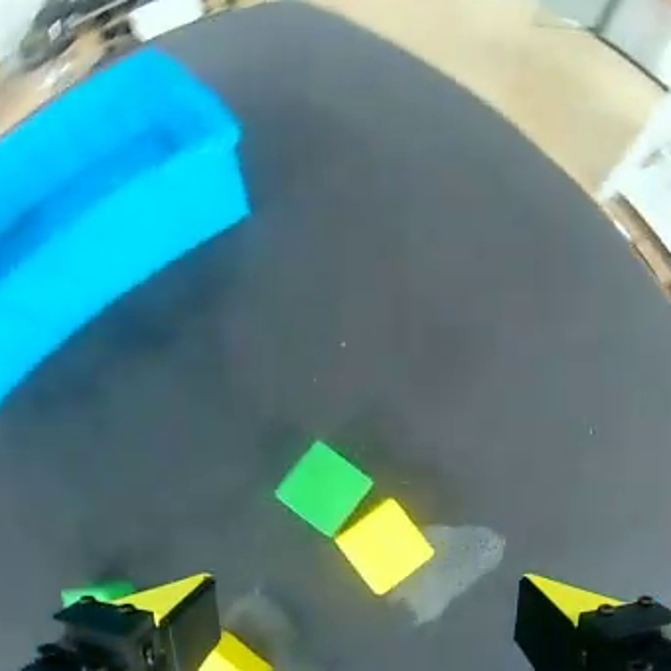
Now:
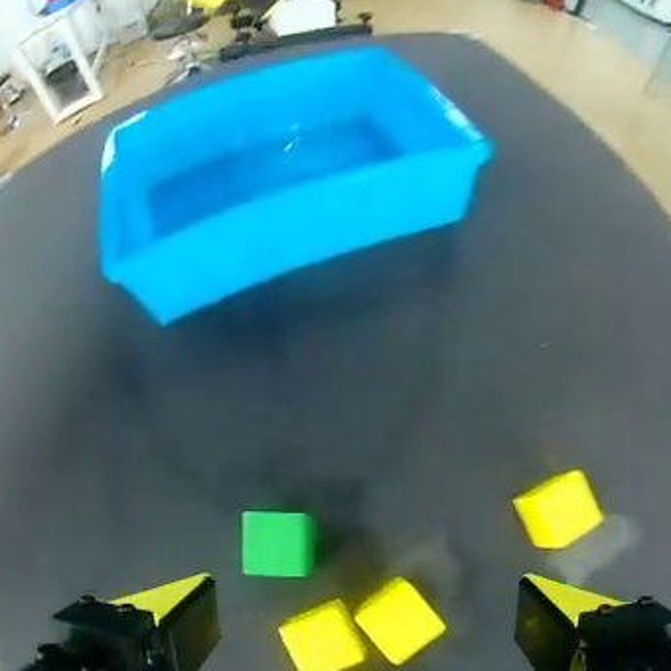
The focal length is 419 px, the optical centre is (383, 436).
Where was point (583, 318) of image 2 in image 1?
[401, 294]
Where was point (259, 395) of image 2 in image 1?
[71, 465]
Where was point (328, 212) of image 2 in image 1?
[86, 259]
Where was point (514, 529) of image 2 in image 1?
[339, 566]
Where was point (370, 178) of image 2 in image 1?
[110, 213]
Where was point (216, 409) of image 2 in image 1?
[41, 486]
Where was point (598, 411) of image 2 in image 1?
[428, 406]
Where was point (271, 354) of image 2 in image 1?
[74, 419]
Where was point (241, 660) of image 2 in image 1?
out of view
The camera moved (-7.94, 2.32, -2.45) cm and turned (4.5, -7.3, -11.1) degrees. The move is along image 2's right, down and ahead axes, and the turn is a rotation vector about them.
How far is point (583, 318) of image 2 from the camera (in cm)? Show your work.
In image 1: (401, 294)
Lens distortion: too large to triangulate
Depth ≈ 24.1 cm
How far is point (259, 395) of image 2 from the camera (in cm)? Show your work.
In image 1: (71, 465)
Lens distortion: too large to triangulate
Depth ≈ 22.8 cm
